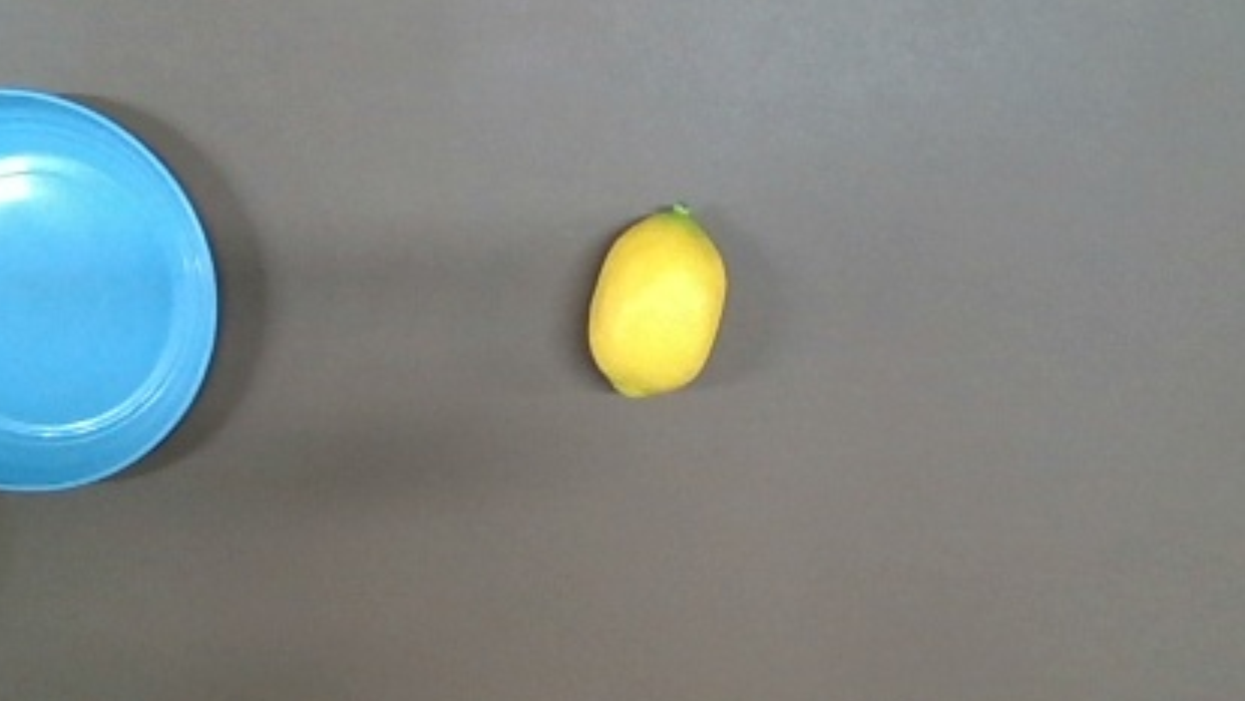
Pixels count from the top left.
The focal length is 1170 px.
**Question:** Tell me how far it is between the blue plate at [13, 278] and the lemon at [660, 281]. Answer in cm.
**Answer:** Looks like 32.8 cm.

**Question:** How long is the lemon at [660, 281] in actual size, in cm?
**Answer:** Roughly 9.0 cm at its longest.

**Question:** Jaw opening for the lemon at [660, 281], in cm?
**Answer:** About 5.8 cm across.

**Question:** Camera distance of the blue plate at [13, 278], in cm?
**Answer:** Looks like 58.2 cm.

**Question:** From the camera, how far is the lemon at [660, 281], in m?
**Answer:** Depth: 0.508 m.

